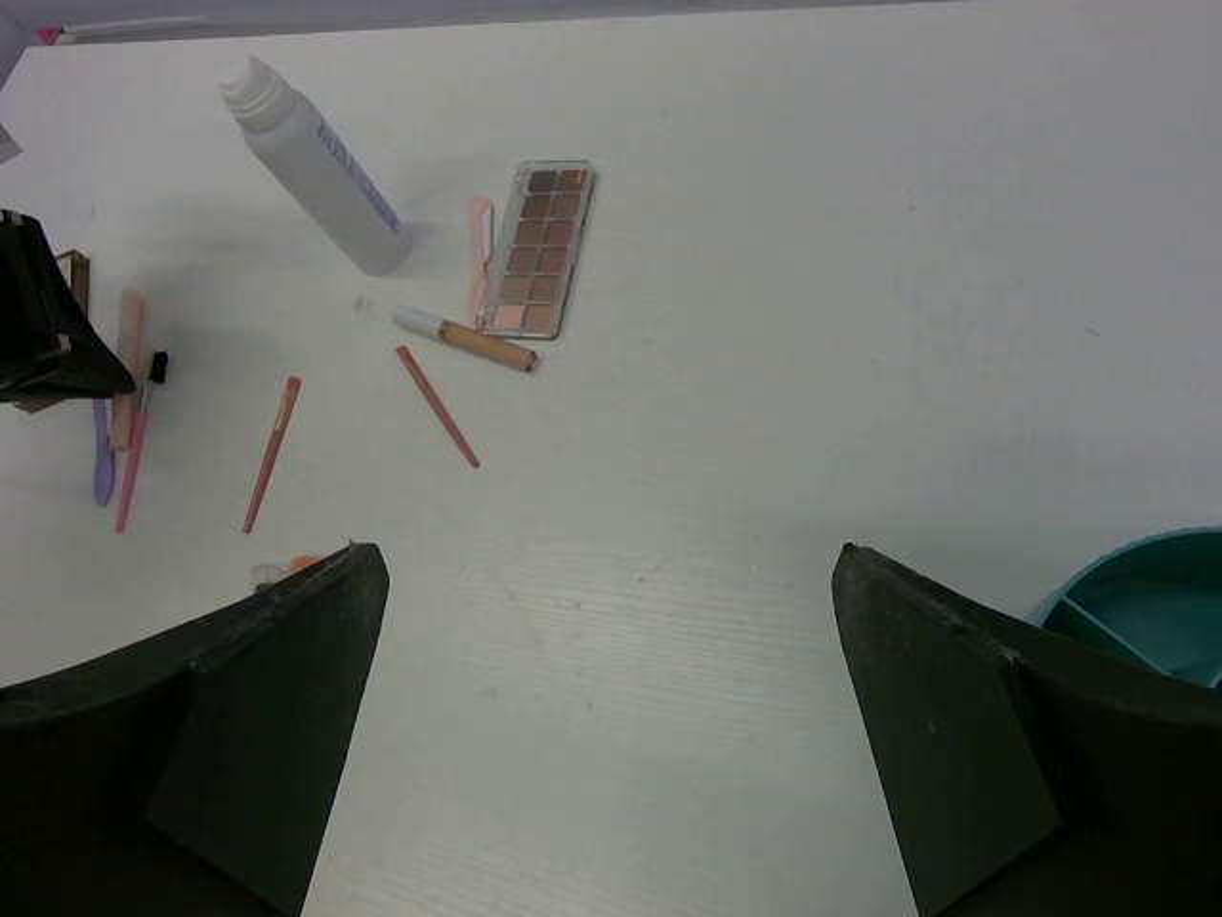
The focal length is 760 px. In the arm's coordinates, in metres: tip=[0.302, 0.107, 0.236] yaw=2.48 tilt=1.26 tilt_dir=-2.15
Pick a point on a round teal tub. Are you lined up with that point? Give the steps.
Round teal tub: pixel (1156, 558)
Spot straight below the gripper: (724, 683)
Error right in the image ≈ 0.167 m
Error up in the image ≈ 0.033 m
Image right, in the arm's axes = (cos(yaw), sin(yaw)) = (cos(2.48), sin(2.48)) = (-0.789, 0.614)
Image up, in the arm's axes = (-sin(yaw), cos(yaw)) = (-0.614, -0.789)
Move = error right * image right + error up * image up = 0.167 * (-0.789, 0.614) + 0.033 * (-0.614, -0.789) = (-0.152, 0.077) m
Goal = tip + move = (0.302, 0.107) + (-0.152, 0.077) = (0.150, 0.184) m
Length of the move = sqrt((-0.152)^2 + 0.077^2) = 0.170 m
Lined up (within 0.02 m)? 0.170 >= 0.02, so no
